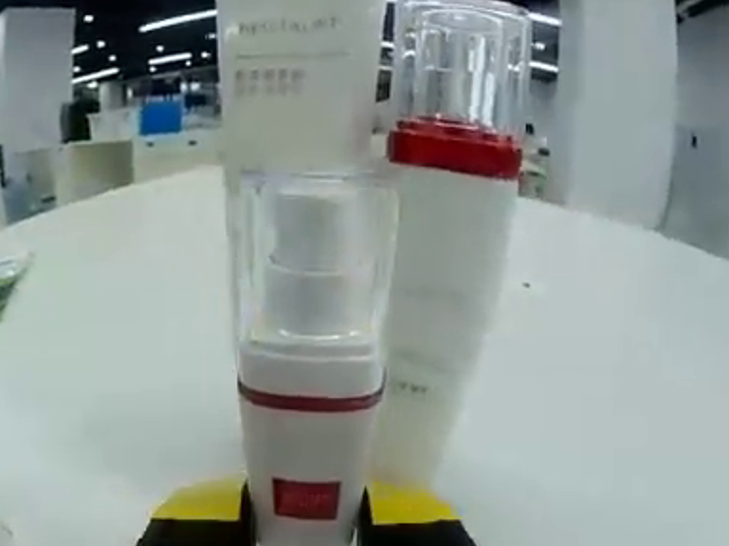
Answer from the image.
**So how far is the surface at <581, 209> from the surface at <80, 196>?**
Around 3916 millimetres.

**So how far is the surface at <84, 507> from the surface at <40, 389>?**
Around 98 millimetres.

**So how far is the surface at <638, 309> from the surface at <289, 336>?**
Around 468 millimetres.

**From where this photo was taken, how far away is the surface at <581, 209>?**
Around 2209 millimetres.

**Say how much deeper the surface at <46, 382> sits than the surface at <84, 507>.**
Around 64 millimetres.

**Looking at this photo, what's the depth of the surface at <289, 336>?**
Around 69 millimetres.

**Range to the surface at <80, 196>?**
Around 2900 millimetres.

